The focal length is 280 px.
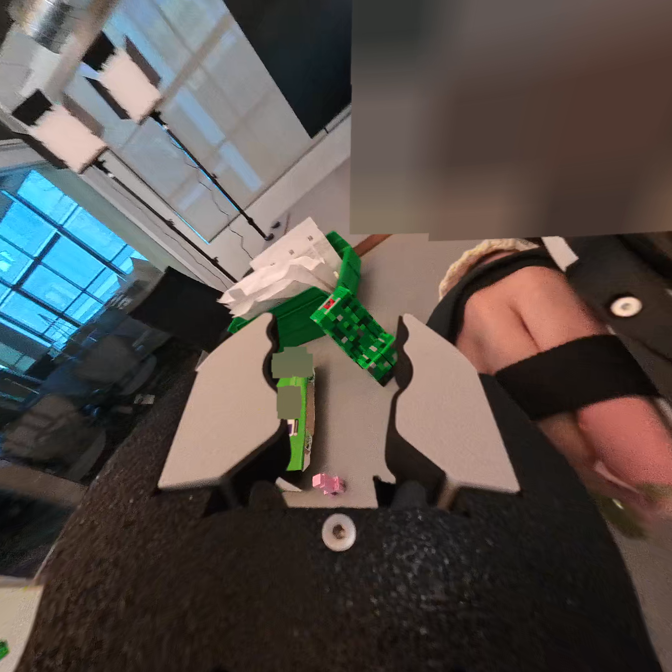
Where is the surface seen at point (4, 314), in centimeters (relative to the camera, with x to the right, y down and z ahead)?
(-500.2, -33.0, 425.3)

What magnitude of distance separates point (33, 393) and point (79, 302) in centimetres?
181.7

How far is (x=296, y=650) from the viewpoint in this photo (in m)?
0.038

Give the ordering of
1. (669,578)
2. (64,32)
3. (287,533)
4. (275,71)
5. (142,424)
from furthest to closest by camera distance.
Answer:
(64,32), (275,71), (669,578), (142,424), (287,533)

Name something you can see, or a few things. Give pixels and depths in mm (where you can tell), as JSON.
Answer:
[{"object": "green set box", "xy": [294, 436]}, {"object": "green pixel-patterned box", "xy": [354, 338], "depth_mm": 428}, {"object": "grey table", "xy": [345, 418], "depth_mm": 449}, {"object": "green tray", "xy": [349, 261], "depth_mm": 637}, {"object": "black strap", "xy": [571, 376], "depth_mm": 94}]

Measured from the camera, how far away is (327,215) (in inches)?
46.09

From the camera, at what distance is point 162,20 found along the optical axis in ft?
9.273

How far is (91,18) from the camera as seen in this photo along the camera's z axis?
2.632 meters

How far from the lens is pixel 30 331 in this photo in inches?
176.72

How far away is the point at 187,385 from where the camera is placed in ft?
0.282

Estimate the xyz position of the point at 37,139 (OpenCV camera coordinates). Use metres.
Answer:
(-1.441, -0.949, 1.362)

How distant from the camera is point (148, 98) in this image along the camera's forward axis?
1.476 m

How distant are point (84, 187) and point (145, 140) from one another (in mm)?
913

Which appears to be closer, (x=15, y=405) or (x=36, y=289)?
(x=15, y=405)

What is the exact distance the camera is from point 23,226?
12.630ft

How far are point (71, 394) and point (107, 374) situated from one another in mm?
383

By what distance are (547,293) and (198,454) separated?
132 millimetres

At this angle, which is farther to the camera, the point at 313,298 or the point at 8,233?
the point at 8,233
